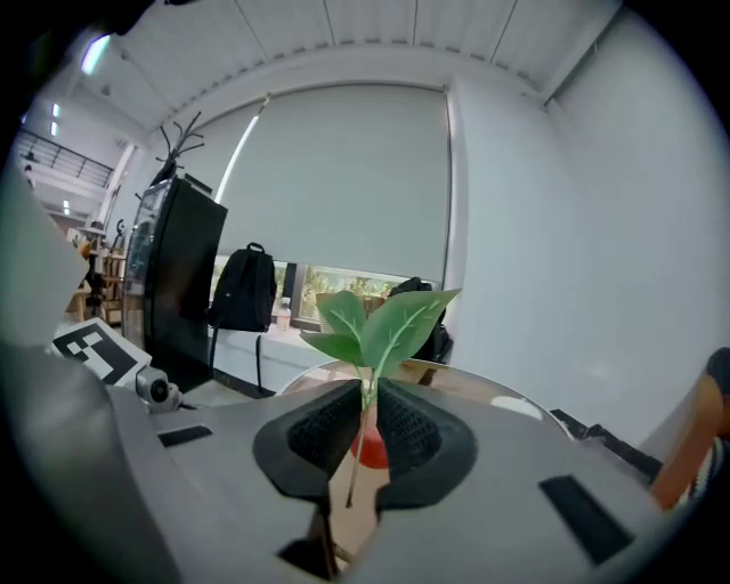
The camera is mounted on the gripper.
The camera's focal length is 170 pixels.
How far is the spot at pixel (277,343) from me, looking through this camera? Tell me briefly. Somewhere near 0.782 m.
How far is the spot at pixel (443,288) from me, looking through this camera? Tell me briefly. Somewhere near 0.954 m.
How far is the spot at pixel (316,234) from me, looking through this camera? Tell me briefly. Somewhere near 0.994 m.
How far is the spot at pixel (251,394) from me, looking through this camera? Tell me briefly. Somewhere near 0.804 m.
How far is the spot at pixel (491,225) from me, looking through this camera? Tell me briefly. Somewhere near 0.707 m.
